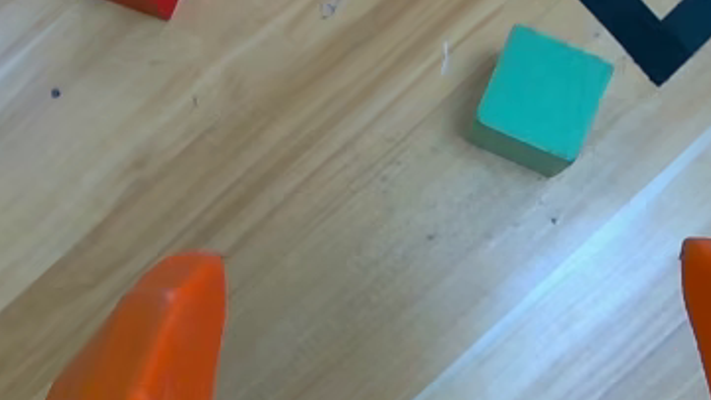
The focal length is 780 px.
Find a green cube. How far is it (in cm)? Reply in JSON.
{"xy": [542, 97], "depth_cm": 28.2}
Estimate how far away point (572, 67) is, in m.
0.283
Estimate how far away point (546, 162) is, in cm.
30.0
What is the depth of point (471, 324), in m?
0.317
